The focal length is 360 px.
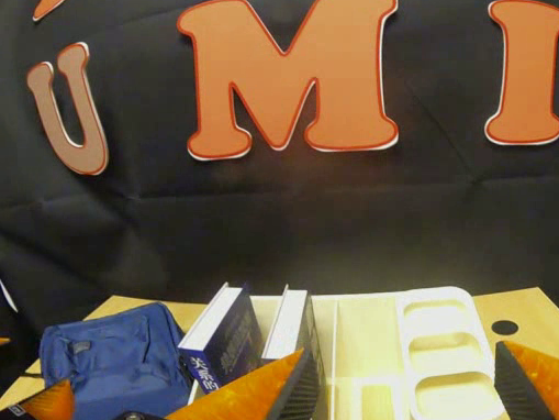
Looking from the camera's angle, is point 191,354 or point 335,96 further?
point 335,96

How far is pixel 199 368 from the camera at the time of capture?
0.305m

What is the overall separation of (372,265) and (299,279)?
0.497 feet

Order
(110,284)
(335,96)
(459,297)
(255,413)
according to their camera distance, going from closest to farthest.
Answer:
(255,413), (459,297), (335,96), (110,284)

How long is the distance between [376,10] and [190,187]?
460mm

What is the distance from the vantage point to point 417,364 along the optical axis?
31.5 centimetres

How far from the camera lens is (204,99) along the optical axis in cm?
55.2

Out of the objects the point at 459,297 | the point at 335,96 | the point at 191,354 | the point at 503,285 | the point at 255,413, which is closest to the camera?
the point at 255,413

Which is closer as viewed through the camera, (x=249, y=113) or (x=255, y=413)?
(x=255, y=413)

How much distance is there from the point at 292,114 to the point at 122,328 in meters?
0.499

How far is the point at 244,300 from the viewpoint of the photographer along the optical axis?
1.379 ft

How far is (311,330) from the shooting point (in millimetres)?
399

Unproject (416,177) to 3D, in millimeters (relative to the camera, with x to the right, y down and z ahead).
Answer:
(225, -61, 550)

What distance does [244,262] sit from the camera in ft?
2.296

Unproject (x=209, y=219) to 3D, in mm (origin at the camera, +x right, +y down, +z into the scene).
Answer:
(-136, 20, 667)

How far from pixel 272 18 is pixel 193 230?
45.2 cm

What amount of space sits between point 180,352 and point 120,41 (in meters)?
0.572

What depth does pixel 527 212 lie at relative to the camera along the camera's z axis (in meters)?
0.535

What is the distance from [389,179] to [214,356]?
413 millimetres

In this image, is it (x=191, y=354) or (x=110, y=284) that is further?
(x=110, y=284)

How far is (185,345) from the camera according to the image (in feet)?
0.994

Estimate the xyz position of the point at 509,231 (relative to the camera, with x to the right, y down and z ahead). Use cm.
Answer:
(42.4, 5.0, 55.9)

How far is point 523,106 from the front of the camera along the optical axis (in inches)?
17.88
